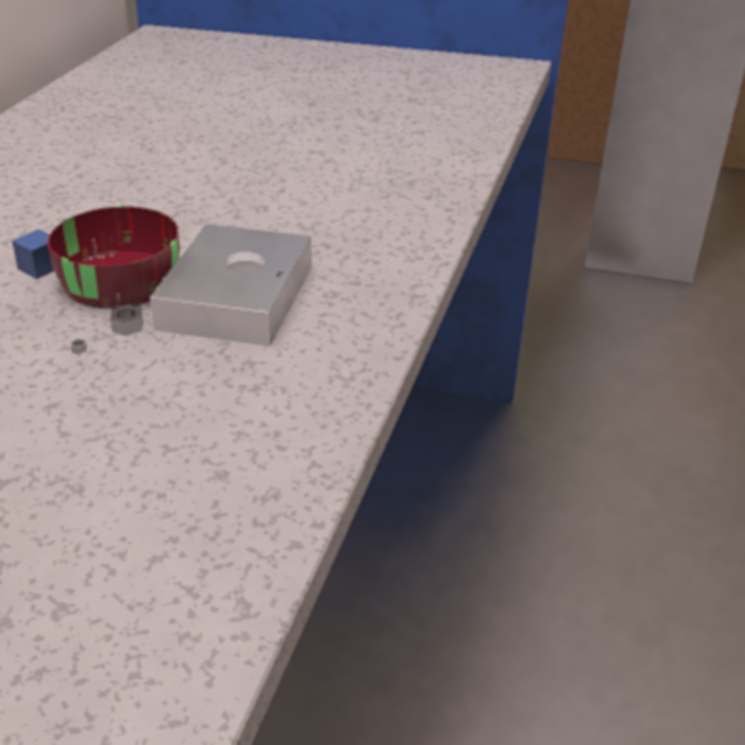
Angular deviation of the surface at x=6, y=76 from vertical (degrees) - 0°
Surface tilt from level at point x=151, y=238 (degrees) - 79°
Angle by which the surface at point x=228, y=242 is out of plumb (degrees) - 90°
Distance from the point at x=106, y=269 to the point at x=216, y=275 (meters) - 0.09 m
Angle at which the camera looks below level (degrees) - 35°
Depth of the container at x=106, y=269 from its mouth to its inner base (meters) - 0.04 m
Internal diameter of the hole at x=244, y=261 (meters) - 0.04 m
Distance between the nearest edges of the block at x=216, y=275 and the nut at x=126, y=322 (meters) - 0.01 m
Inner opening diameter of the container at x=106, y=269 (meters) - 0.12 m
